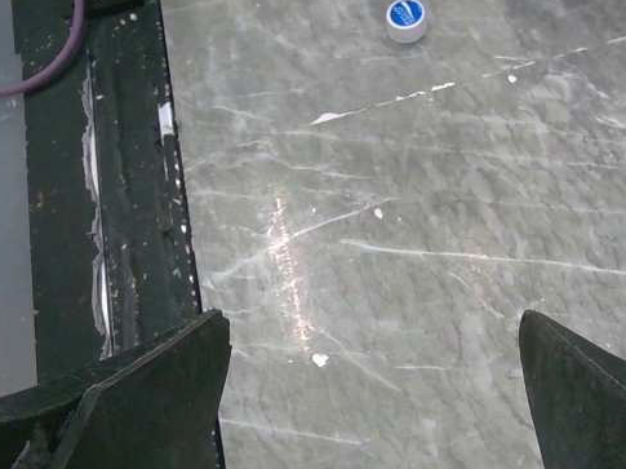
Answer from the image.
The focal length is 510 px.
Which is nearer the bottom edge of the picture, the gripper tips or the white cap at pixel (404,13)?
the gripper tips
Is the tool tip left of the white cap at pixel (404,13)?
yes
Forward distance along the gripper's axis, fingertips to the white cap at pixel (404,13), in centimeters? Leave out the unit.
31
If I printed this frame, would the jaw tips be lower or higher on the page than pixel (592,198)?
lower
